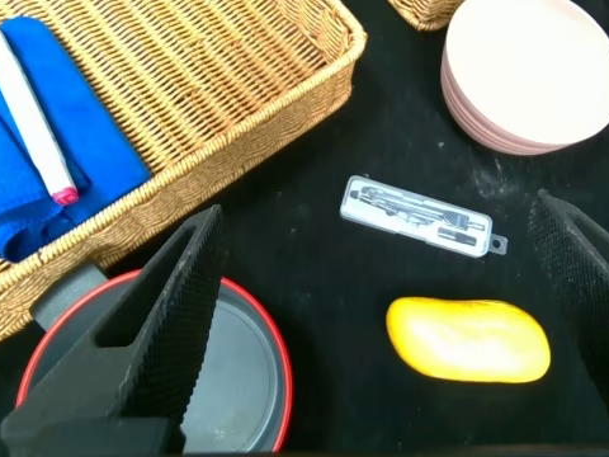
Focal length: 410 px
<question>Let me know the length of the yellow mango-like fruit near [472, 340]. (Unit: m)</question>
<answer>roughly 0.112 m</answer>
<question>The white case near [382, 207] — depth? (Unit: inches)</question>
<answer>roughly 13.2 in</answer>
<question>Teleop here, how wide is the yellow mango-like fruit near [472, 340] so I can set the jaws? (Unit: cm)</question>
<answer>roughly 5.4 cm</answer>
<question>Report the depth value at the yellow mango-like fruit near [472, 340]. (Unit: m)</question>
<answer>roughly 0.280 m</answer>
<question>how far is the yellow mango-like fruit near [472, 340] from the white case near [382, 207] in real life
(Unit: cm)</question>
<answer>roughly 12.3 cm</answer>
